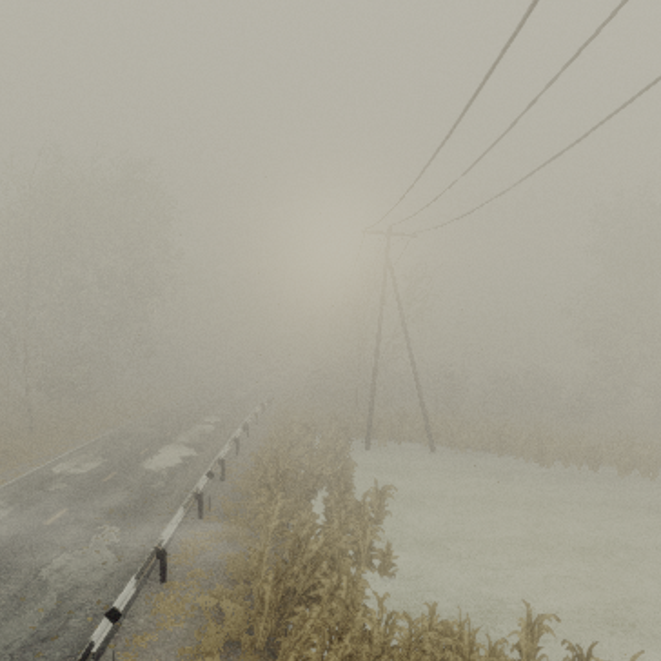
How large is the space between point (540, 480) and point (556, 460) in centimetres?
491

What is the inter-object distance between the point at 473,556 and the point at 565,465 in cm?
1382

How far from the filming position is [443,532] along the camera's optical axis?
20.2 metres

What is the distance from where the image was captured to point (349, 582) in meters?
11.8

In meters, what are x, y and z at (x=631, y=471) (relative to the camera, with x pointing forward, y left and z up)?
(29.06, -14.77, -7.17)

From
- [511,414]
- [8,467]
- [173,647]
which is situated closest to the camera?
[173,647]

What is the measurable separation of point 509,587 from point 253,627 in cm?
787

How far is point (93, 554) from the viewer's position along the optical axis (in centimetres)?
1458

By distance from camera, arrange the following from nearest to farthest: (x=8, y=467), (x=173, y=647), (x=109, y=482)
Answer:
(x=173, y=647)
(x=109, y=482)
(x=8, y=467)

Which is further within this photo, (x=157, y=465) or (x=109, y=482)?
(x=157, y=465)

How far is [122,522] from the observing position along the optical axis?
17.2 meters

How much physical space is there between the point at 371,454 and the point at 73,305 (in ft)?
72.4

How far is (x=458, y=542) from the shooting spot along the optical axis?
19384 millimetres

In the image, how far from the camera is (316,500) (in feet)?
71.0

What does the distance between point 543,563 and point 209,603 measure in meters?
11.0

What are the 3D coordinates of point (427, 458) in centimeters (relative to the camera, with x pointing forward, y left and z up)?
(3170, -525, -724)

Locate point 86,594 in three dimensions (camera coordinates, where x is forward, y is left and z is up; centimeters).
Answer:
(1235, 557, -606)

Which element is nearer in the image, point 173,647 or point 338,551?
point 173,647

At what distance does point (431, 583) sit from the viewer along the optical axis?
15.8 metres

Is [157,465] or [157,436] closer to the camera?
[157,465]

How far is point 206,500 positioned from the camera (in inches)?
816
